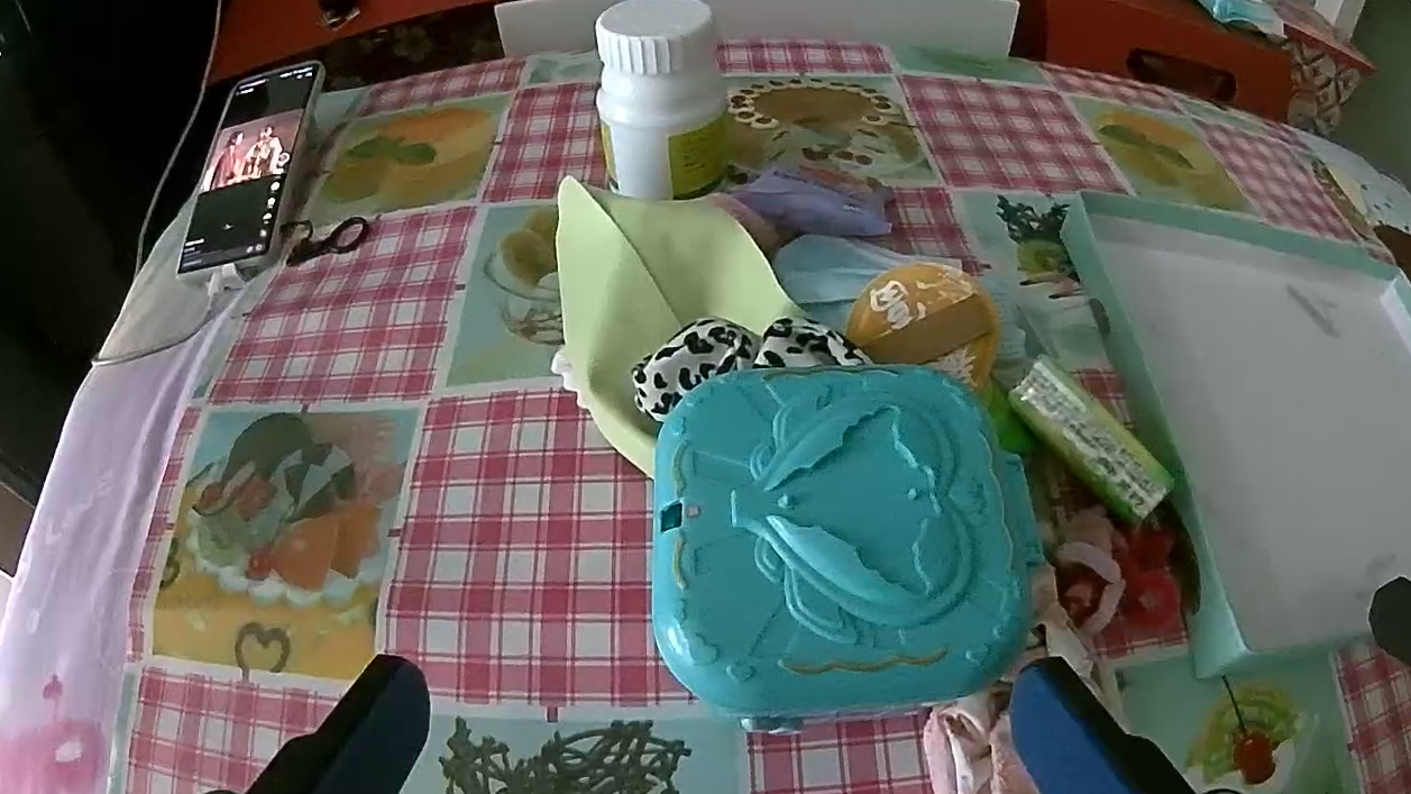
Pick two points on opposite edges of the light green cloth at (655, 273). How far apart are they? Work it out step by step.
True size ≈ 7.9 cm
Edges: (573, 368), (714, 205)
Size in pixels = √((714 - 573)² + (368 - 205)²) = 216 px
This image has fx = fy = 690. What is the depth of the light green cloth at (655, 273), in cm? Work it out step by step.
Distance = focal length × true size / size in pixels = 690 × 7.9 / 216 = 25.2 cm
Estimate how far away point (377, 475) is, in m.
0.245
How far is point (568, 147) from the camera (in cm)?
35.1
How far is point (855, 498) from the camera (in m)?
0.141
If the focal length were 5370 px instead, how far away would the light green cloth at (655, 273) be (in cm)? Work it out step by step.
Distance = focal length × true size / size in pixels = 5370 × 7.9 / 216 = 196.4 cm
